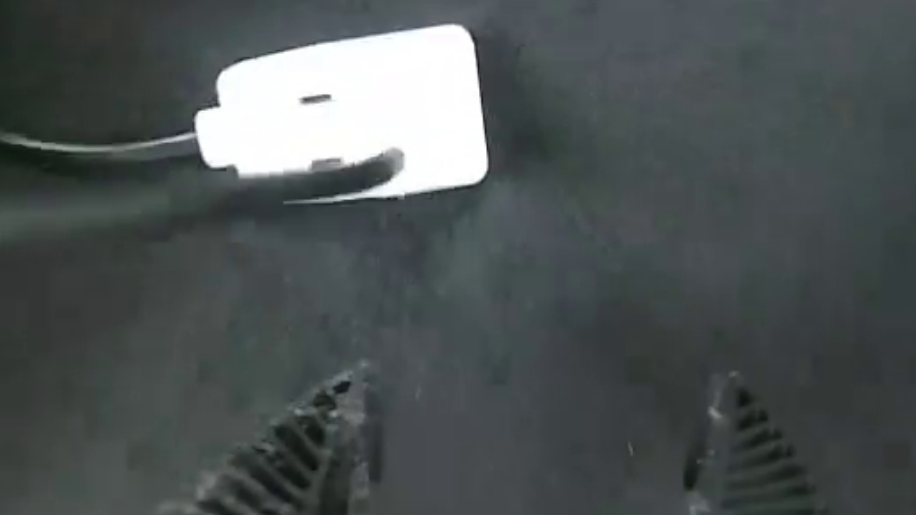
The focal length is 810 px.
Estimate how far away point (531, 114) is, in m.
0.171
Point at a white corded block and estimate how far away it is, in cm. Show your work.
Location: (341, 102)
Endpoints: (200, 143), (480, 102)
Span in pixels = sqrt((480 - 200)^2 + (143 - 102)^2) = 283 px
Physical span ≈ 5.8 cm
Distance from the camera = focal length * physical span / span in pixels = 810 * 5.8 / 283 = 16.6 cm
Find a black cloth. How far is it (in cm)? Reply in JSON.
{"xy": [752, 81], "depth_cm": 17.0}
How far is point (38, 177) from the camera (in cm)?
17.3
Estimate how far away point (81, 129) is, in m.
0.170
